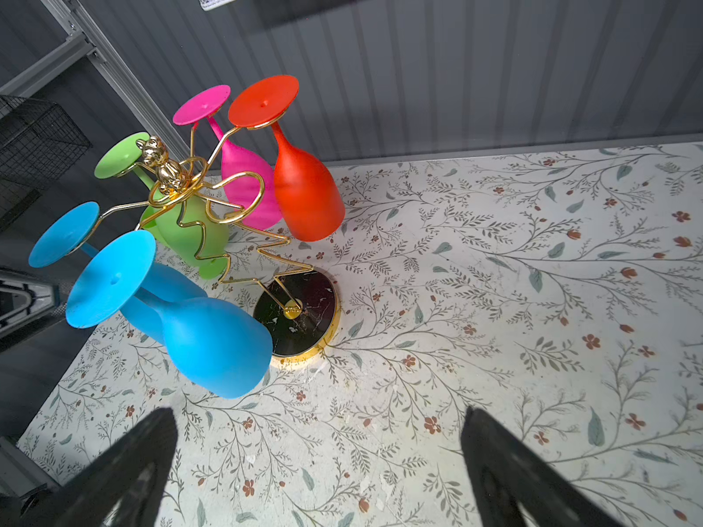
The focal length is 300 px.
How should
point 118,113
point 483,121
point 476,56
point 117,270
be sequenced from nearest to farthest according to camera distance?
1. point 117,270
2. point 476,56
3. point 483,121
4. point 118,113

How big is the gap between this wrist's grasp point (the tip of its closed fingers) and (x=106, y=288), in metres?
0.192

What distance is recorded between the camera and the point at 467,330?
42.3cm

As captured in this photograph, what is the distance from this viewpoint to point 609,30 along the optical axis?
440 millimetres

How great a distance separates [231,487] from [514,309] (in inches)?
17.29

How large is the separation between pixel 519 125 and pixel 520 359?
402 mm

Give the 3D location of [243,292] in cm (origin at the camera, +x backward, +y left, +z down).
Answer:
(-56.4, 21.6, 5.4)

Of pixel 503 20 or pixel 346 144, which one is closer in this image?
pixel 503 20

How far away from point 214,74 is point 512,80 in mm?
592

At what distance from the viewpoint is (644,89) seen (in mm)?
488

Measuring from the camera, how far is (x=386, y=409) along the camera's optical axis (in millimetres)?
393

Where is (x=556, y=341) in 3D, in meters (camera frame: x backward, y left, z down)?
(-0.390, -0.245, 0.088)

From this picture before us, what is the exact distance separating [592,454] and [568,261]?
220mm

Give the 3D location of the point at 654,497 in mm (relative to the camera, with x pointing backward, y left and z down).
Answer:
(-305, -271, 197)

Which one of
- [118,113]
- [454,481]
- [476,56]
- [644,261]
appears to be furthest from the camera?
[118,113]

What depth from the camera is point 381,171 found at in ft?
2.107

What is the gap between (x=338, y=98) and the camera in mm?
605

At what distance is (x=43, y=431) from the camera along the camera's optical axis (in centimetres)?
50.7

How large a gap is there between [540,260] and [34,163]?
93.0 centimetres

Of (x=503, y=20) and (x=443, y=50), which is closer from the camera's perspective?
(x=503, y=20)

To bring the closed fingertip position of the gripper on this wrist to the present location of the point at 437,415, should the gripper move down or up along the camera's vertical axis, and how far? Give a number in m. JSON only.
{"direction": "down", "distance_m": 0.124}

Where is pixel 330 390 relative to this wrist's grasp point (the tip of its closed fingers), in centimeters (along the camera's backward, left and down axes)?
(-32.9, 2.1, 12.1)

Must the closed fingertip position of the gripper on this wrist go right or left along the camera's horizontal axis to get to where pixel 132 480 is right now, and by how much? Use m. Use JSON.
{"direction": "left", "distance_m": 0.040}

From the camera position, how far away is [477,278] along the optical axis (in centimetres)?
45.8

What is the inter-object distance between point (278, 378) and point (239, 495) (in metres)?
0.143

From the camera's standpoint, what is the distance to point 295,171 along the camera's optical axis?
334 millimetres

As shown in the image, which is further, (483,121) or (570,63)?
(483,121)
